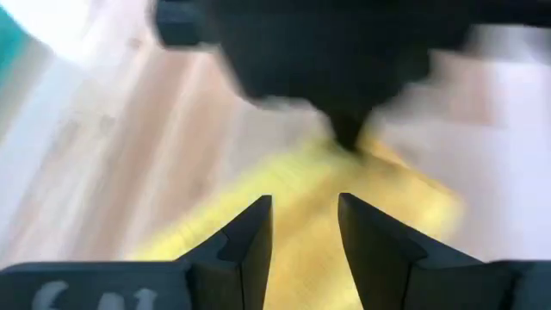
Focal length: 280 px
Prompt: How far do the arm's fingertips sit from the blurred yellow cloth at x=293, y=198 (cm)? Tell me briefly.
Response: The fingertips are 6.6 centimeters from the blurred yellow cloth at x=293, y=198.

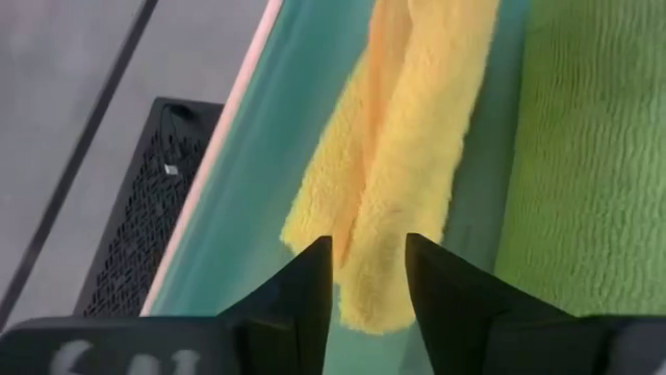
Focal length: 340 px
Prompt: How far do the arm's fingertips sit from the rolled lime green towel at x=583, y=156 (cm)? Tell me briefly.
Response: The fingertips are 8.4 centimeters from the rolled lime green towel at x=583, y=156.

